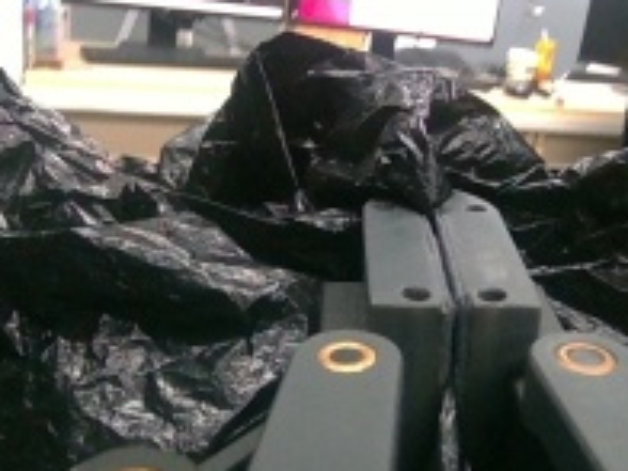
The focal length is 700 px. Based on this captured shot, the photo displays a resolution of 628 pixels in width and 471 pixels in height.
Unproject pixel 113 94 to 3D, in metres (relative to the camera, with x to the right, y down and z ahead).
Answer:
(-0.391, -0.278, 1.381)

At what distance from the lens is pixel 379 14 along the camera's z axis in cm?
184.1

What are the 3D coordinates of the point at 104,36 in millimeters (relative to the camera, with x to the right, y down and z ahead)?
(-584, -557, 1960)

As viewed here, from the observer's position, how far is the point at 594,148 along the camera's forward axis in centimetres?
173.5

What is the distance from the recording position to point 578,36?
7.812 feet

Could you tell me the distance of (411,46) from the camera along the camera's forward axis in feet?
6.692

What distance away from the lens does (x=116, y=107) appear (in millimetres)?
1390

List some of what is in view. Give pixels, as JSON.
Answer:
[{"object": "black plastic bag", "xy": [72, 305]}]

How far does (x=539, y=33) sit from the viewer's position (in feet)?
7.564

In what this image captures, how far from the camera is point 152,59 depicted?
1.662 metres

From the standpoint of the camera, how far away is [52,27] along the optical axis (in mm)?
1383
